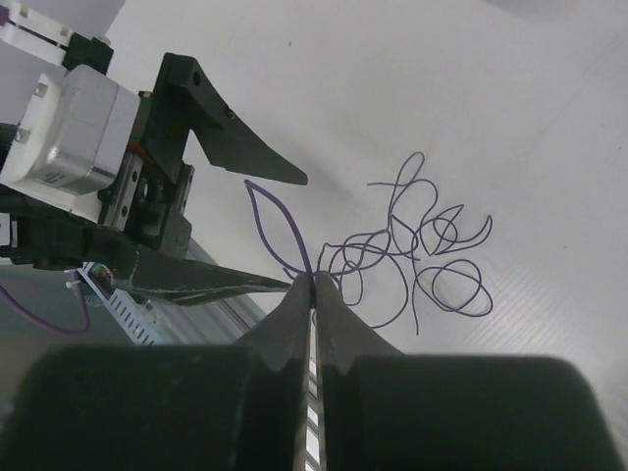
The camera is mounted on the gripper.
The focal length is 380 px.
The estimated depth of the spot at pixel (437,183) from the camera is four hundred one millimetres.
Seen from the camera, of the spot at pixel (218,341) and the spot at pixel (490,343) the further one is the spot at pixel (218,341).
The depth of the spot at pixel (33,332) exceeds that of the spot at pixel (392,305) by one hundred eighty-five millimetres.
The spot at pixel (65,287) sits five hundred seventy-six millimetres from the camera.
